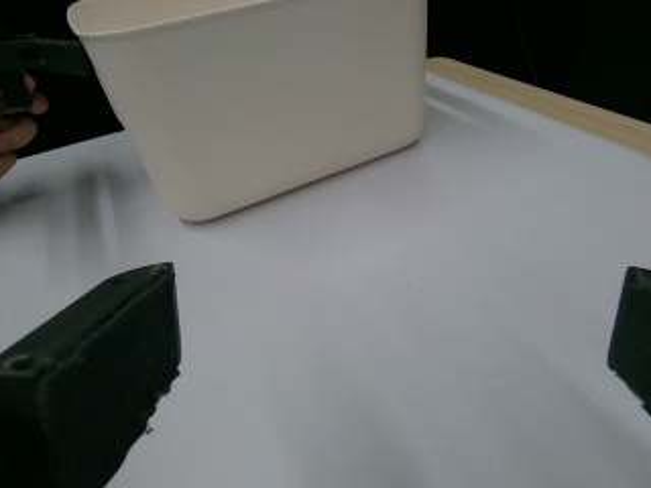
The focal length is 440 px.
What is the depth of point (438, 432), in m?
0.199
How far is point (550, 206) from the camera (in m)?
0.318
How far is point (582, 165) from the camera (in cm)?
35.3
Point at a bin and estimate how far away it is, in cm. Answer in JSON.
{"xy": [255, 92], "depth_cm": 30.7}
